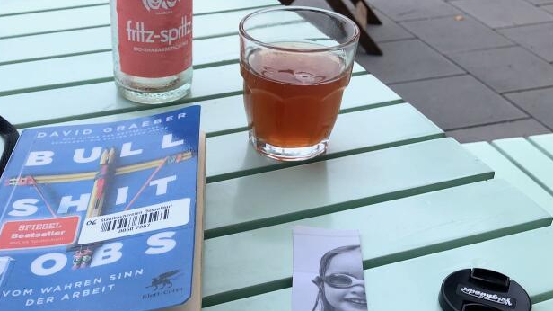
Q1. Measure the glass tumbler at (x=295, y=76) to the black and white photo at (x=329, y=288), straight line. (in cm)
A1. 15.9 centimeters

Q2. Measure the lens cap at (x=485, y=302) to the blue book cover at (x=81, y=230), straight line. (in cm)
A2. 20.8 centimeters

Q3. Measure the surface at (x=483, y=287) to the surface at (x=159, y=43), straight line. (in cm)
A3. 27.3 centimeters

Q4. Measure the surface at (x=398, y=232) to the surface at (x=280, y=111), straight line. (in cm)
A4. 11.3 centimeters

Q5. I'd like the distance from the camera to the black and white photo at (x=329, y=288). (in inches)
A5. 20.5 inches

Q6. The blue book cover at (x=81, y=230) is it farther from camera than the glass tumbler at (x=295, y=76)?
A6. No

